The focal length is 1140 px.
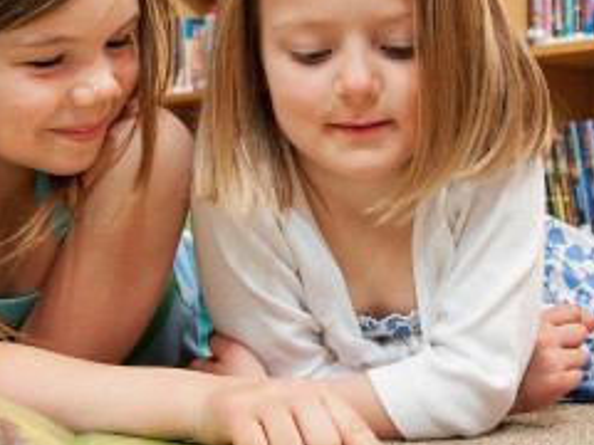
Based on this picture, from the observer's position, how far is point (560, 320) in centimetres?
100

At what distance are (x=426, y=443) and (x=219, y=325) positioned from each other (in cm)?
23

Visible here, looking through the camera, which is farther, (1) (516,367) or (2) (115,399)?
(1) (516,367)

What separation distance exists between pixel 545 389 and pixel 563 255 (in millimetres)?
271

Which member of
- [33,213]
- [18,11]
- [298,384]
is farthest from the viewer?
[33,213]

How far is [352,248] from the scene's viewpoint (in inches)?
39.6

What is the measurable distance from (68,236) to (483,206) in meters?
0.35

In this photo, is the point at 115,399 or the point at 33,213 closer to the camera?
the point at 115,399

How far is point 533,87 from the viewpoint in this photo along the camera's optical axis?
3.13 ft

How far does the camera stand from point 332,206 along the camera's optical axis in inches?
39.6

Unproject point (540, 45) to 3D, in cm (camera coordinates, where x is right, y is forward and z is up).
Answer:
(54, 247, 39)

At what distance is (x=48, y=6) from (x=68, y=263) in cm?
23

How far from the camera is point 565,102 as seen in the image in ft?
8.43

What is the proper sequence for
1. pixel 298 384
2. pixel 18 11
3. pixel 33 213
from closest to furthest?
pixel 298 384 → pixel 18 11 → pixel 33 213

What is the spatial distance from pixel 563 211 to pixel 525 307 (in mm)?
1632

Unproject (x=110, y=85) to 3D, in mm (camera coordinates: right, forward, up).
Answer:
(-139, 878, 103)

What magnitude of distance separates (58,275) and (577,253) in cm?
55

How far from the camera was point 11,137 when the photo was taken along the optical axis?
34.8 inches

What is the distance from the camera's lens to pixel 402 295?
1001 millimetres

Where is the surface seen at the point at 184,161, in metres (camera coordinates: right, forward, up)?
(-0.10, 1.00, 0.05)

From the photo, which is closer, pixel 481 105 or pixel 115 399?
pixel 115 399

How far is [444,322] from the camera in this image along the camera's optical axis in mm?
903

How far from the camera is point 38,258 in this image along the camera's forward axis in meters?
1.03
